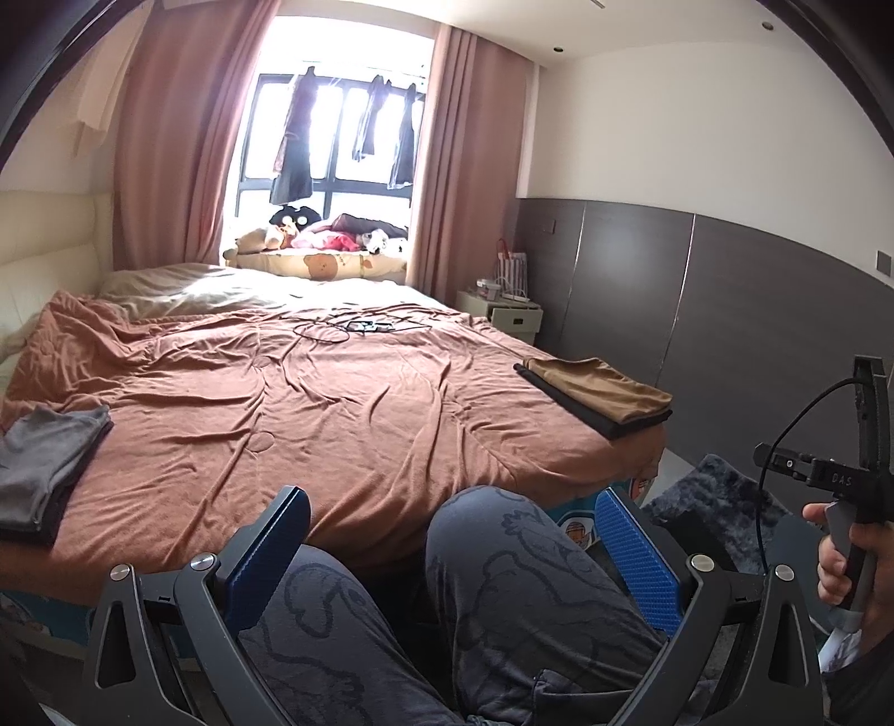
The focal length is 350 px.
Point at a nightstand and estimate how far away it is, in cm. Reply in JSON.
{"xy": [517, 319], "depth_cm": 193.8}
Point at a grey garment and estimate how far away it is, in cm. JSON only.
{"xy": [547, 644], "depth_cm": 24.1}
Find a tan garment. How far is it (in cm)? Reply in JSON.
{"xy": [591, 381], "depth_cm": 78.2}
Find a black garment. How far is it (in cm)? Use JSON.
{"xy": [405, 154], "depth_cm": 196.3}
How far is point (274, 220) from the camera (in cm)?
191.8
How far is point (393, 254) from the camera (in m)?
1.991
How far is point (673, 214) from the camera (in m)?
1.218
